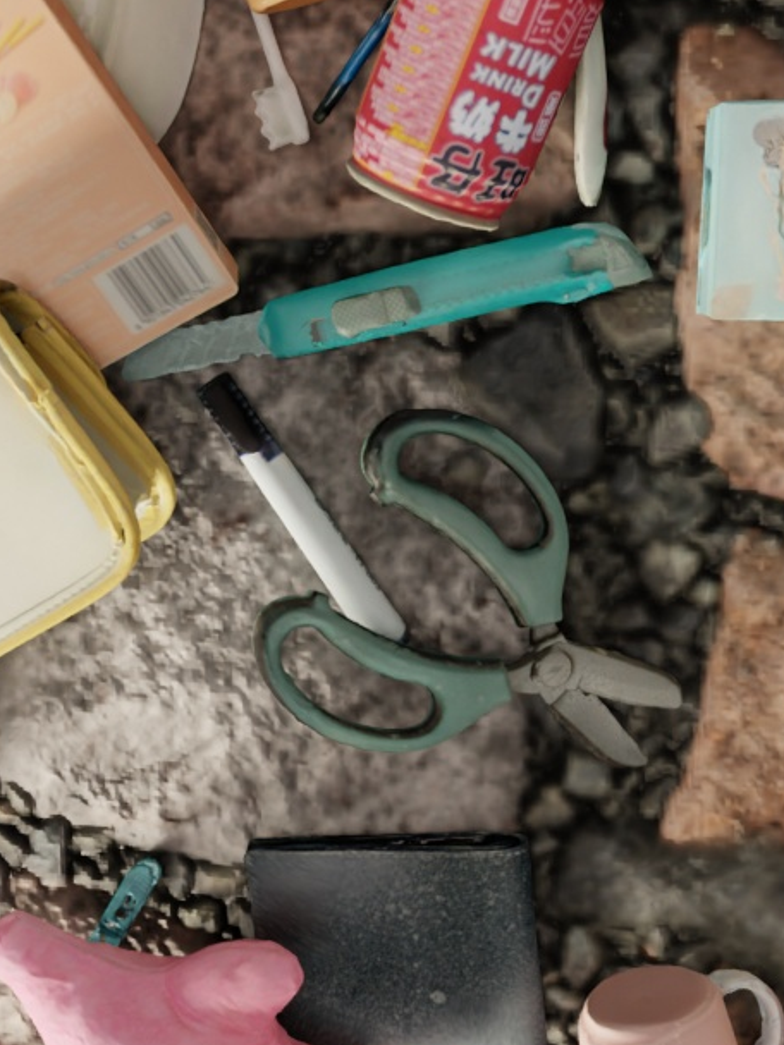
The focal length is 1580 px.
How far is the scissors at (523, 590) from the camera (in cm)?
60.8
